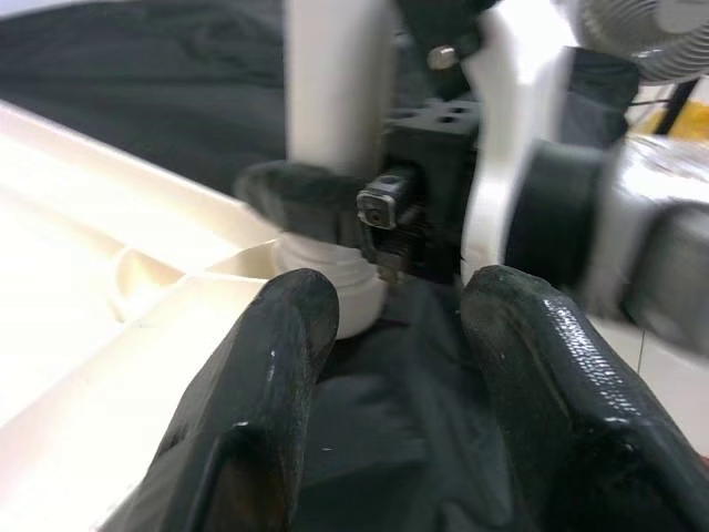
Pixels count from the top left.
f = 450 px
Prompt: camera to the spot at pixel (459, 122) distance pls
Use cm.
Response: Around 13.5 centimetres.

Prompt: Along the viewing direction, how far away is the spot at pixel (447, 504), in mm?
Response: Around 181 millimetres.

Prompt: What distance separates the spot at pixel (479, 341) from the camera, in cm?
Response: Around 9.3 centimetres.

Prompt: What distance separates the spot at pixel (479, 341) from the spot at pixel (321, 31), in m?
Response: Around 0.112 metres.

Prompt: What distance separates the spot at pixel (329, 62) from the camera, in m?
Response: Around 0.151 metres.

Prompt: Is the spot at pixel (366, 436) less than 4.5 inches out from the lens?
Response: No.

